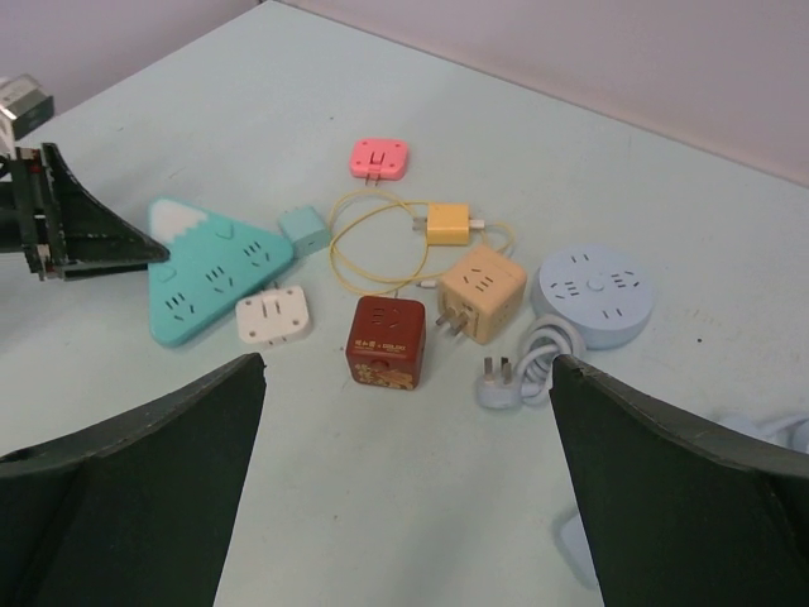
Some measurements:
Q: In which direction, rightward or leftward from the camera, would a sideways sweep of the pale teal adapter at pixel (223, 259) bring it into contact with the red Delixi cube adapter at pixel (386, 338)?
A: rightward
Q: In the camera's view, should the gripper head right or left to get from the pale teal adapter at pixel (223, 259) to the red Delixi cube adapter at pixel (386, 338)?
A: right
